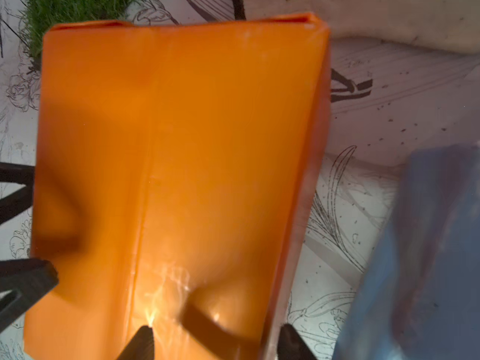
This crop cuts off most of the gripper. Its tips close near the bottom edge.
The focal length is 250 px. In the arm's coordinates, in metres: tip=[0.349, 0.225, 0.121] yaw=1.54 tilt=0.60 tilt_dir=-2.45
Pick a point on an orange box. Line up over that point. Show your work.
Orange box: at (184, 117)
Going straight down, the gripper lands at: (217, 338)
Gap right in the picture ≈ -0.012 m
Gap up in the picture ≈ 0.079 m
Picture right, in the arm's axes = (cos(yaw), sin(yaw)) = (cos(1.54), sin(1.54)) = (0.031, 1.000)
Picture up, in the arm's axes = (-sin(yaw), cos(yaw)) = (-1.000, 0.031)
Move = gap right · picture right + gap up · picture up = -0.012 · (0.031, 1.000) + 0.079 · (-1.000, 0.031) = (-0.079, -0.010) m
New position = tip + move = (0.349, 0.225) + (-0.079, -0.010) = (0.270, 0.215) m
Distance to move = √((-0.079)² + (-0.010)²) = 0.080 m
Lined up already (within 0.02 m)? 0.080 ≥ 0.02, so no
